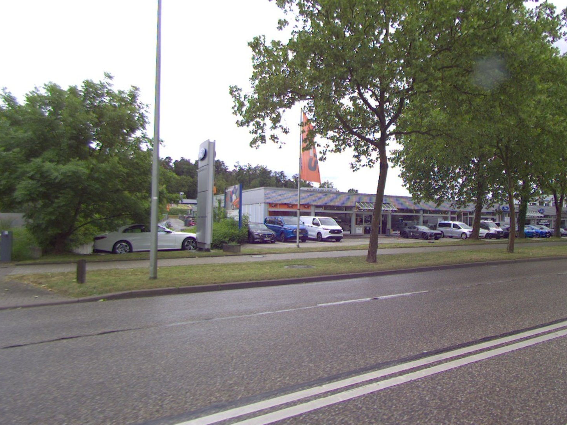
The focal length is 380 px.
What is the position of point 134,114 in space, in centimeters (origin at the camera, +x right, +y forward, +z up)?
(-595, 1601, 377)

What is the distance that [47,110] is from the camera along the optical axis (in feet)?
50.7

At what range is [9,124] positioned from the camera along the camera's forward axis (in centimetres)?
1573

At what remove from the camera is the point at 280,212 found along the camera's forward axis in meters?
40.7

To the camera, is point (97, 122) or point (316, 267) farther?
point (97, 122)

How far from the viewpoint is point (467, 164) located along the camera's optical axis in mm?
27705

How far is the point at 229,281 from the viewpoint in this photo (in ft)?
32.5

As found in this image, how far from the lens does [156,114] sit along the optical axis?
10.3m

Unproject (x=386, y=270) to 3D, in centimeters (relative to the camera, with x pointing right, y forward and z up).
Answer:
(342, 1245, -186)

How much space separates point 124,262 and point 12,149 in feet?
21.4

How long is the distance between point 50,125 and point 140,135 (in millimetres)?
3542

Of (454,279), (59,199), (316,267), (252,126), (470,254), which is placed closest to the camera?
(454,279)

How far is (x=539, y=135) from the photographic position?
1527cm

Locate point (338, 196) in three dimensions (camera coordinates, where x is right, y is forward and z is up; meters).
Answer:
(5.59, 38.10, 1.48)

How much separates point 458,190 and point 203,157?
21.0 metres

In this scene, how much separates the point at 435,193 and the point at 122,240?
24.8 meters

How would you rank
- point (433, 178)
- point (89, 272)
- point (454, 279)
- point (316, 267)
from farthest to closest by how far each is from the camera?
point (433, 178) → point (316, 267) → point (89, 272) → point (454, 279)

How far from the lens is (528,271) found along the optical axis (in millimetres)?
11143

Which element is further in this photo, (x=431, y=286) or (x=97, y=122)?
(x=97, y=122)

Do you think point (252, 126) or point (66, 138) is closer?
point (66, 138)

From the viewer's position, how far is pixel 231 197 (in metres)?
29.5

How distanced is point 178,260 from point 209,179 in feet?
14.6

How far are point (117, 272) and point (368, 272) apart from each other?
7.26 metres
